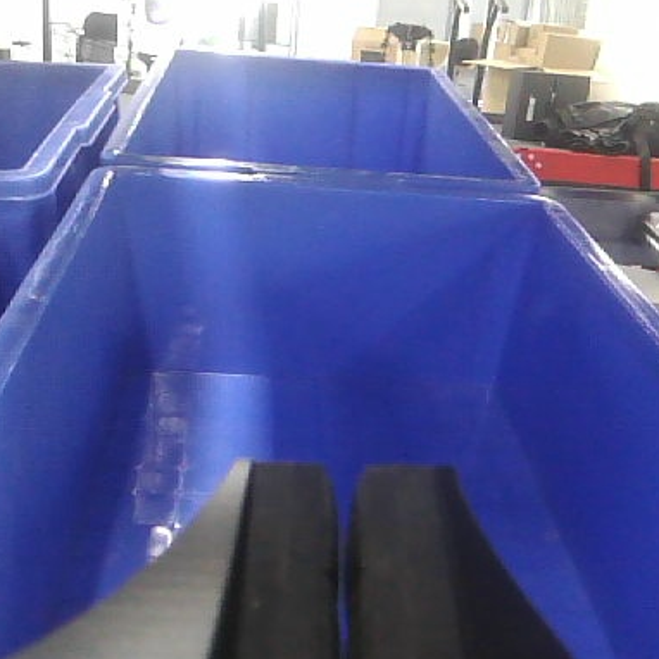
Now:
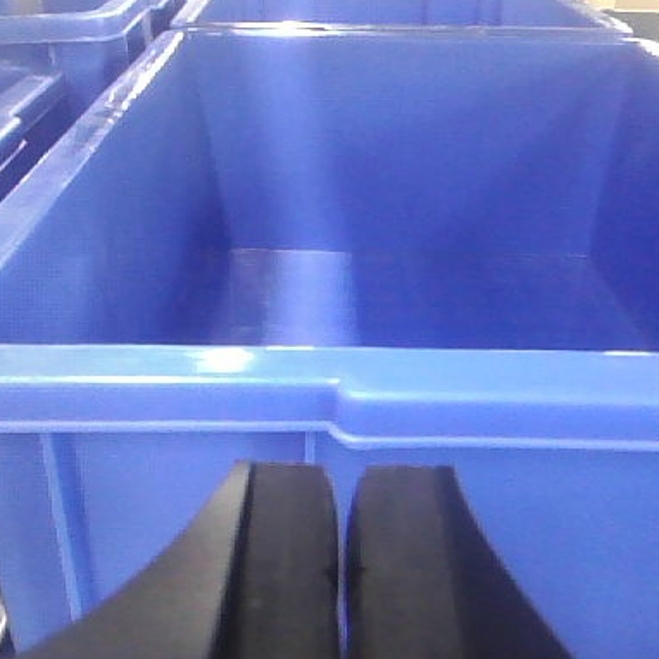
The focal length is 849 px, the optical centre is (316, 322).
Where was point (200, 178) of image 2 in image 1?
[124, 312]
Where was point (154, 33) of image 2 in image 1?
[83, 172]
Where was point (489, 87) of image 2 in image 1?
[405, 235]
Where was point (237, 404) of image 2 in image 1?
out of view
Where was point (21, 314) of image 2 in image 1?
out of view
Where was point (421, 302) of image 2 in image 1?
[334, 441]
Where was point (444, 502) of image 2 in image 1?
on the gripper
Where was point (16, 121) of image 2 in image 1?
out of view
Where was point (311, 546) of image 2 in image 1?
on the gripper
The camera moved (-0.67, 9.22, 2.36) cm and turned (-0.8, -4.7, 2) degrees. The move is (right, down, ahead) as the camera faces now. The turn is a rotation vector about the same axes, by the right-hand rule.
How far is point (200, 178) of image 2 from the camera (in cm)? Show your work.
Match in image 1: (124, 312)
Lens distortion: small
Without the rotation = (124, 312) rotated by (0.8, 4.7, -2) degrees = (196, 306)
Disparity in y = 306 - 178 = 128 px
Pixels from centre = 306 - 322 = -16 px
Depth = (focal length * move down - pixels from centre * move ahead) / disparity = (849 * 9.22 - (-16) * 2.36) / 128 = (7827.78 - (-37.76)) / 128 = 7865.54 / 128 = 61.4 cm
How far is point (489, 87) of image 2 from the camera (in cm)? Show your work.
Match in image 1: (405, 235)
Lens distortion: small
Without the rotation = (405, 235) rotated by (0.8, 4.7, -2) degrees = (473, 218)
Disparity in y = 218 - 87 = 131 px
Pixels from centre = 218 - 322 = -104 px
Depth = (focal length * move down - pixels from centre * move ahead) / disparity = (849 * 9.22 - (-104) * 2.36) / 131 = (7827.78 - (-245.44)) / 131 = 8073.22 / 131 = 61.6 cm
